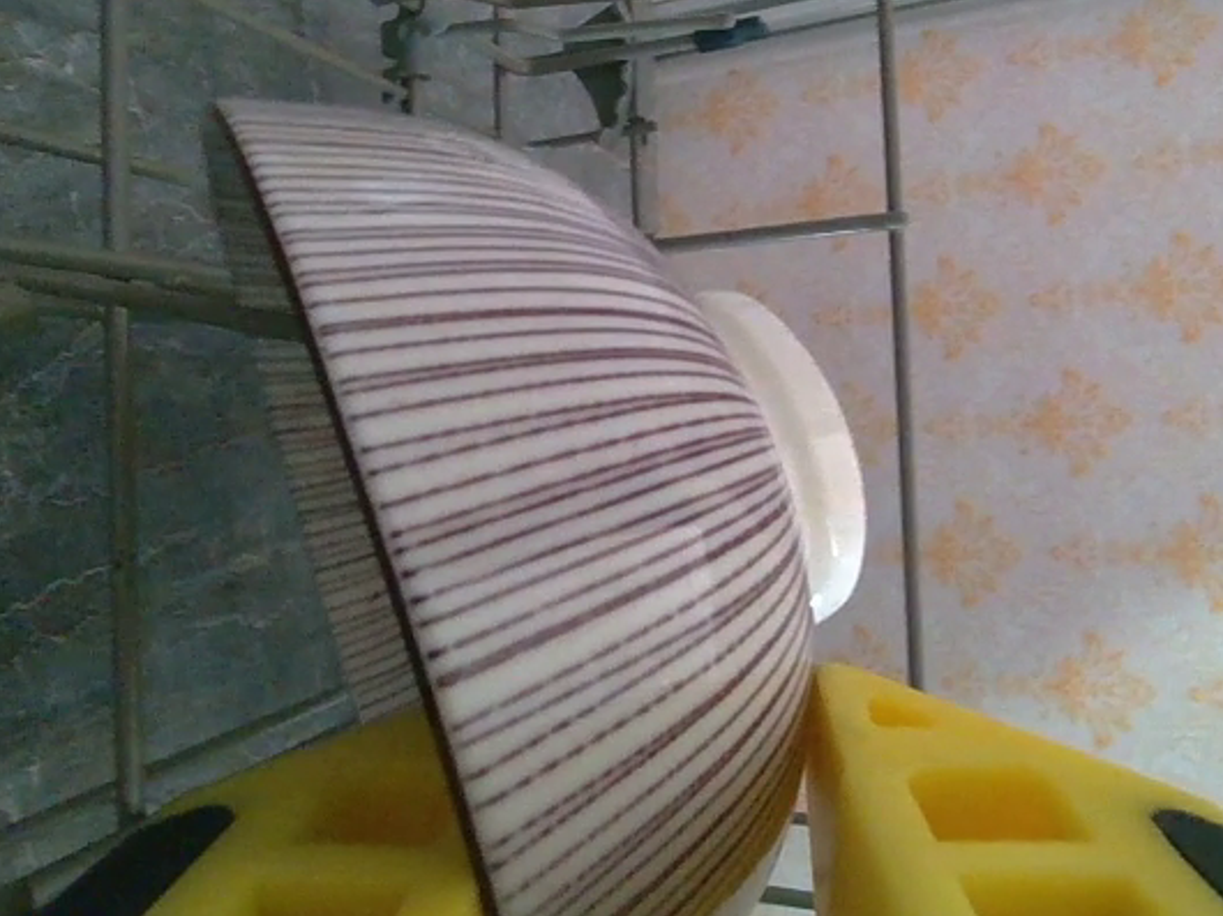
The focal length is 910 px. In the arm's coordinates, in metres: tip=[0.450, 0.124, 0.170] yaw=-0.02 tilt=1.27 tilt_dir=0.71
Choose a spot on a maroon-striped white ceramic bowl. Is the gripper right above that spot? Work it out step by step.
Maroon-striped white ceramic bowl: at (548, 508)
Spot straight below the gripper: left of the picture
Error right in the picture ≈ -0.037 m (measured in the arm's xy plane; from this camera angle, the point appears right of the landing spot)
Error up in the picture ≈ 0.018 m
Picture right, in the arm's axes = (cos(yaw), sin(yaw)) = (cos(-0.02), sin(-0.02)) = (1.000, -0.020)
Picture up, in the arm's axes = (-sin(yaw), cos(yaw)) = (0.020, 1.000)
Move = error right × picture right + error up × picture up = -0.037 × (1.000, -0.020) + 0.018 × (0.020, 1.000) = (-0.037, 0.019) m
Target = tip + move = (0.450, 0.124) + (-0.037, 0.019) = (0.413, 0.143) m
Length of the move = √((-0.037)² + 0.019²) = 0.042 m
Lined up (within 0.02 m)? 0.042 ≥ 0.02, so no
